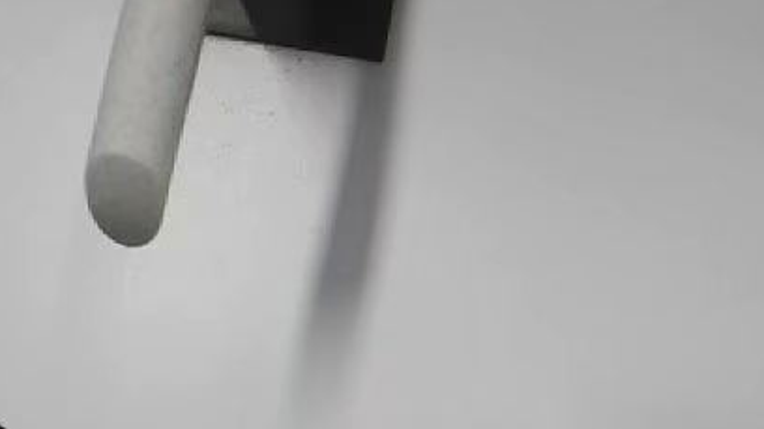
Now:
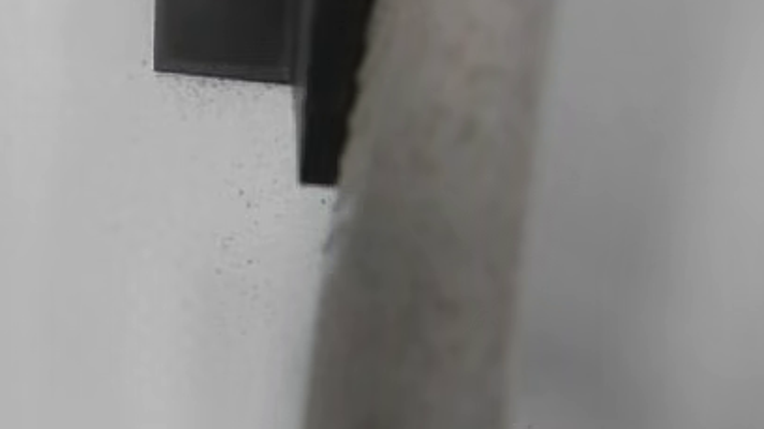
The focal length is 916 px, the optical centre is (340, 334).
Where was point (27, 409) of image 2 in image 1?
[70, 223]
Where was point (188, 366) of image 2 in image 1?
[175, 204]
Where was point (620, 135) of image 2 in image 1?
[457, 79]
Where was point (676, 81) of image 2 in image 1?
[491, 49]
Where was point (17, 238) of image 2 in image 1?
[88, 111]
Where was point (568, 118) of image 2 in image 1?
[424, 66]
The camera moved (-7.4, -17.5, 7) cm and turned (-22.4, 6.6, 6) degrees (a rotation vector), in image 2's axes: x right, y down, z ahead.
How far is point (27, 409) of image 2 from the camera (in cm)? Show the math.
Match in image 1: (70, 223)
Lens distortion: small
Corrected for the turn = (70, 223) rotated by (22.4, -6.6, -6) degrees = (-130, -152)
Disparity in y = -152 - 409 = -561 px
Pixels from centre = -152 - 334 = -486 px
Depth = (focal length · move down - pixels from centre · move ahead) / disparity = (916 · (-17.5) - (-486) · 7) / (-561) = (-16030 - (-3402)) / (-561) = -12628 / (-561) = 22.5 cm
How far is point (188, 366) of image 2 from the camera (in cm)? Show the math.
Match in image 1: (175, 204)
Lens distortion: small
Corrected for the turn = (175, 204) rotated by (22.4, -6.6, -6) degrees = (-7, -187)
Disparity in y = -187 - 366 = -553 px
Pixels from centre = -187 - 334 = -521 px
Depth = (focal length · move down - pixels from centre · move ahead) / disparity = (916 · (-17.5) - (-521) · 7) / (-553) = (-16030 - (-3647)) / (-553) = -12383 / (-553) = 22.4 cm
